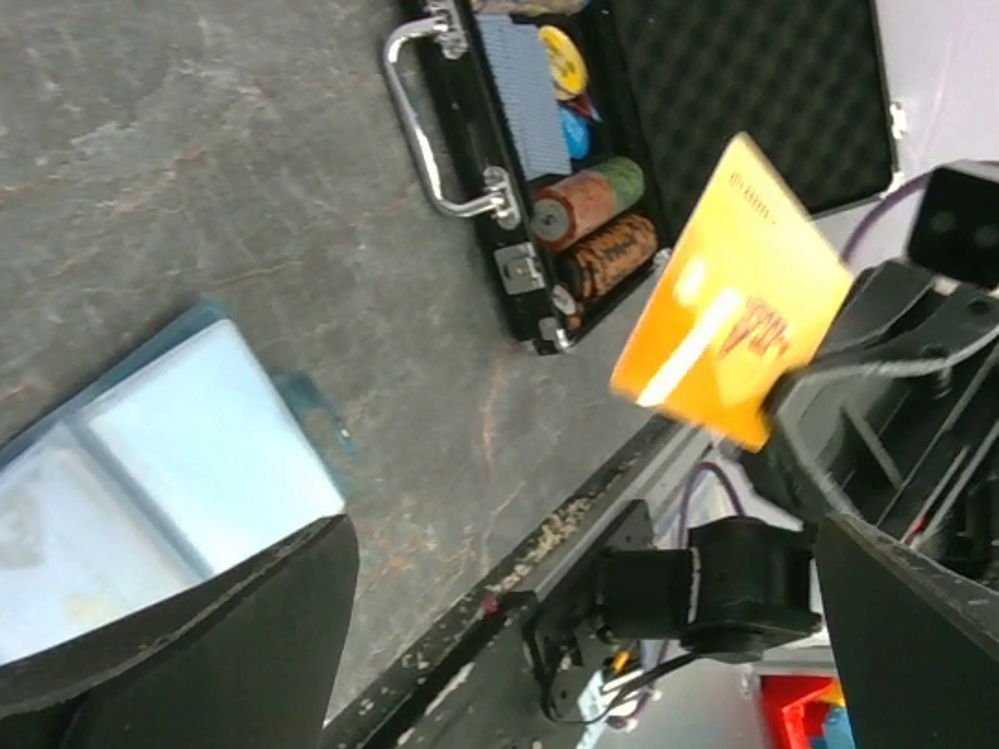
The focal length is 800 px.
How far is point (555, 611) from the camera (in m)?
0.51
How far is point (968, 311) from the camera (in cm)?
27.5
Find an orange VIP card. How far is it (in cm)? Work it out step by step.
Position in the image: (753, 283)
Edges: (686, 420), (796, 200)
Size in the image = √((796 - 686)² + (420 - 200)²) = 246 px
True size ≈ 5.7 cm
Distance from the camera = focal length · true size / size in the image = 800 · 5.7 / 246 = 18.5 cm
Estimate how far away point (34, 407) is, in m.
0.25
